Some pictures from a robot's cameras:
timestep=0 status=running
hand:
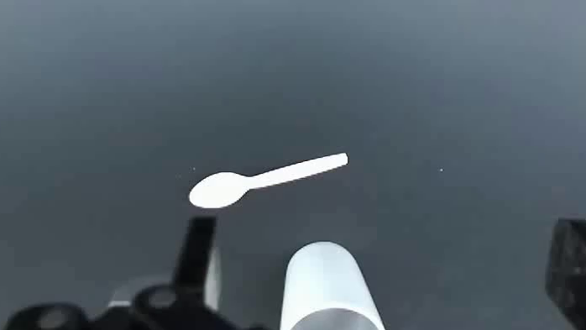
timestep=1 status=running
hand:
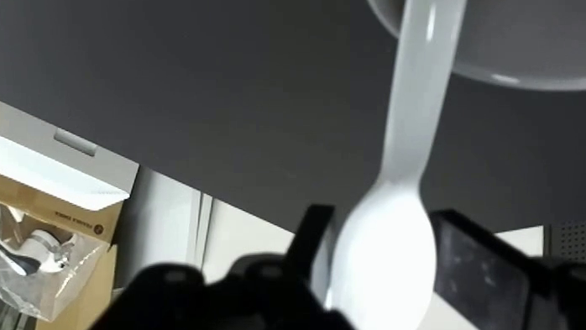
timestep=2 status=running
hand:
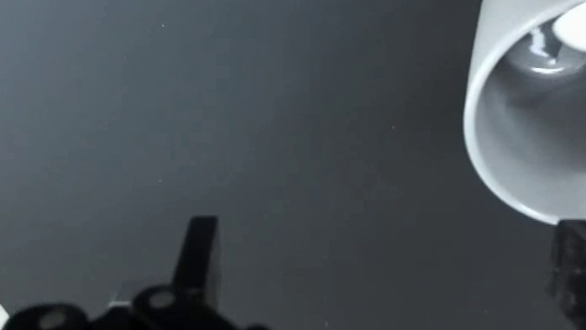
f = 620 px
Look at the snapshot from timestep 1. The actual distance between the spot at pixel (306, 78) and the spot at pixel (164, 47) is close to 94 mm.
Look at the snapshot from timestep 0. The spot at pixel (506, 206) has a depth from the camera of 580 mm.
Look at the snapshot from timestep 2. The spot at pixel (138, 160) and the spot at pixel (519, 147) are 259 mm apart.
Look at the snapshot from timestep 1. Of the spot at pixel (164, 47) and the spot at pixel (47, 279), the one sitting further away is the spot at pixel (47, 279).
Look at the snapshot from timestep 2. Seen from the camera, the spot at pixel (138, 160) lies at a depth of 423 mm.
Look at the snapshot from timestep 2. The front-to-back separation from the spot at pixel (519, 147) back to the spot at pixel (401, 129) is 106 mm.
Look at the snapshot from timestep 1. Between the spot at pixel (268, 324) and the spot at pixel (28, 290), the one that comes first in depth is the spot at pixel (268, 324).
